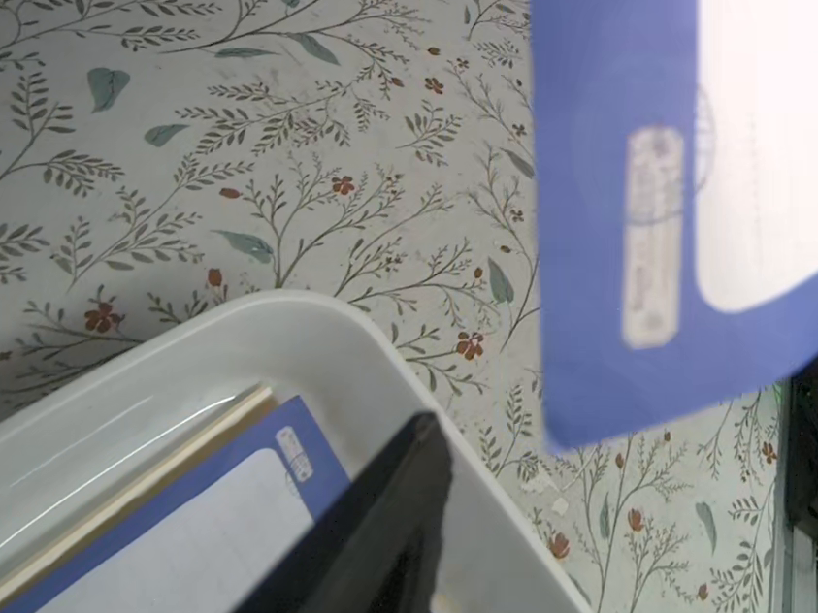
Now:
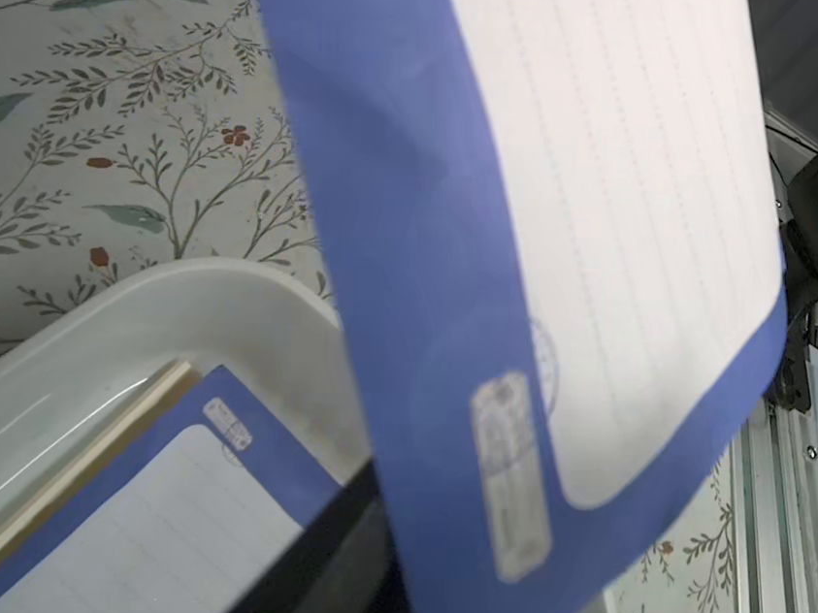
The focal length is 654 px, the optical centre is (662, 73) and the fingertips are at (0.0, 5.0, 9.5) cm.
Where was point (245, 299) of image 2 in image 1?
[328, 335]
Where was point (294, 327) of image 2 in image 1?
[365, 367]
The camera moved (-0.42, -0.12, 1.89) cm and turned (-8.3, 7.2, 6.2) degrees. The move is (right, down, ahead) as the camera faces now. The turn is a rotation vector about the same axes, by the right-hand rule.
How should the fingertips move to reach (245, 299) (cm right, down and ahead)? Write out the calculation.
Same point in image 1: (328, 335)
Lens distortion: small, but non-square pixels can throw off triangulation
Estimated depth ≈ 28.0 cm
Right of the camera ≈ -17.9 cm
Down from the camera ≈ 9.1 cm
From the fingertips = (right, down, depth) − fingertips = (-17.9, 9.1, 28.0) − (0.0, 5.0, 9.5) = (-17.9, 4.1, 18.5) cm
Would closing now pinch that exact spot? no
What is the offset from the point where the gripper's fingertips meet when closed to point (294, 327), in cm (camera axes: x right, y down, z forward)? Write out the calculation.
Same point in image 1: (365, 367)
Lens distortion: small, but non-square pixels can throw off triangulation
Estimated depth ≈ 28.9 cm
Right of the camera ≈ -16.3 cm
Down from the camera ≈ 10.5 cm
From the fingertips = (right, down, depth) − fingertips = (-16.3, 10.5, 28.9) − (0.0, 5.0, 9.5) = (-16.3, 5.5, 19.4) cm
Would closing now pinch that exact spot? no
